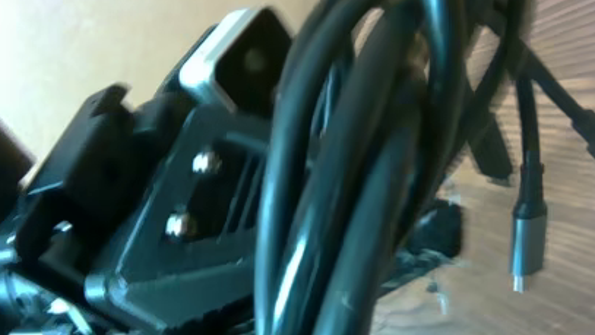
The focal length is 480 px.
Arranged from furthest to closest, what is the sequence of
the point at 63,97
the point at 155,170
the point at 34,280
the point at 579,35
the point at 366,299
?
the point at 63,97 > the point at 579,35 > the point at 155,170 > the point at 34,280 > the point at 366,299

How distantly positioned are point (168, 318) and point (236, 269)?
0.024 m

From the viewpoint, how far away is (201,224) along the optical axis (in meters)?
0.126

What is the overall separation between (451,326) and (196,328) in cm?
23.4

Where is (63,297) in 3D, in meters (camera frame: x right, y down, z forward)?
(-0.063, 0.035, 0.125)

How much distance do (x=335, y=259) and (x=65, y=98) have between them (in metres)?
0.823

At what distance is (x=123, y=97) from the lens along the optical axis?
15.0 cm

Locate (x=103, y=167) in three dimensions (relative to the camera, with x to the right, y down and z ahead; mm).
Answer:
(-56, 0, 137)

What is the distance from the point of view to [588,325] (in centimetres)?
23.0

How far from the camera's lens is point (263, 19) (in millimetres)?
189

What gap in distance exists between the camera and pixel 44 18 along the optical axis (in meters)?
0.762

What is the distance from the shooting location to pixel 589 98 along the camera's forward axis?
0.886 ft

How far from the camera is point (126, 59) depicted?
2.637ft

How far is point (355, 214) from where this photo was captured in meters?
0.064

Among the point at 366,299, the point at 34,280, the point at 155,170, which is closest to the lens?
the point at 366,299

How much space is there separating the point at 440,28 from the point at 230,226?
79 millimetres

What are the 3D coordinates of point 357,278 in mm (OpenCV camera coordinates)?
(8, 14, 59)

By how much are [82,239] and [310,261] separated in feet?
0.303

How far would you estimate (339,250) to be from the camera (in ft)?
0.205

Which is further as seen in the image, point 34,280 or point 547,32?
point 547,32

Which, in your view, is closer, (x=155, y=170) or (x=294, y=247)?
(x=294, y=247)

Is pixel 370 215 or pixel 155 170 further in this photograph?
pixel 155 170

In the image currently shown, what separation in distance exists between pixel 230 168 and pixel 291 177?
0.070m
